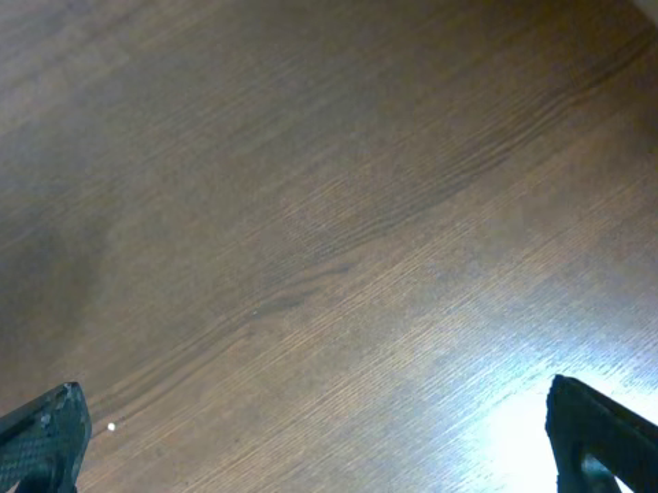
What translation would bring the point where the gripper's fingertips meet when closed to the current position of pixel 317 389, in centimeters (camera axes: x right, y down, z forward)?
(-0.3, 7.6, 25.0)

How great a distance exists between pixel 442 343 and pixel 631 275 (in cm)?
16.9

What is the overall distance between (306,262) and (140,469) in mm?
202

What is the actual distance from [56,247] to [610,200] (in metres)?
0.472

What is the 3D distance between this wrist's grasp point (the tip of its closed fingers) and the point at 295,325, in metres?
0.263

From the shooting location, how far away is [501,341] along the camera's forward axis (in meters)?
0.362

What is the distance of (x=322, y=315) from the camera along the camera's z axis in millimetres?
358

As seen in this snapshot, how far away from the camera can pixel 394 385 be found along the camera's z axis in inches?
13.74

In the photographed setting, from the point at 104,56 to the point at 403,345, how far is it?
374 millimetres

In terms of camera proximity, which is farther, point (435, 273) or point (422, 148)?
point (422, 148)

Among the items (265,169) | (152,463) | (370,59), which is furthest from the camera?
(370,59)

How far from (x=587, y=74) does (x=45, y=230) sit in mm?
503

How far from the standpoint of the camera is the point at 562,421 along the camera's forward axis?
3.34 inches

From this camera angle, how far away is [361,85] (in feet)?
1.338

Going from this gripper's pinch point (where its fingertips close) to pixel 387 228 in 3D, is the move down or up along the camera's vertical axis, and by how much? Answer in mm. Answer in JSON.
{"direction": "up", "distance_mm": 50}

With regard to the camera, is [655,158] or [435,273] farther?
[655,158]

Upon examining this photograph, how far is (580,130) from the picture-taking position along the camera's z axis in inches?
16.08

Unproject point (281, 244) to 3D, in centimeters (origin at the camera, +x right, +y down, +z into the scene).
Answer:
(-4.0, -0.2, 37.0)

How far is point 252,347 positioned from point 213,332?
1.34 inches

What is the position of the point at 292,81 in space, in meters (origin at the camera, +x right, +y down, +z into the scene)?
(-0.034, -0.151, 0.405)

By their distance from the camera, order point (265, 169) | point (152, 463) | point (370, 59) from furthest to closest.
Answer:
point (370, 59), point (265, 169), point (152, 463)

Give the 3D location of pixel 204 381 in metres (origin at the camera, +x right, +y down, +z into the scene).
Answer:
(-0.097, 0.105, 0.341)

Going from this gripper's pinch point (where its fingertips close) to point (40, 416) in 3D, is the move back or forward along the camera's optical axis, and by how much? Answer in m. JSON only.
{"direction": "back", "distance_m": 0.021}

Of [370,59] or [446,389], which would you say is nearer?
[446,389]

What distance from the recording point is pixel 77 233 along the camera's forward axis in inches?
14.24

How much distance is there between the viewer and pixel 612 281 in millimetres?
378

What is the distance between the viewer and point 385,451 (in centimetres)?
33.8
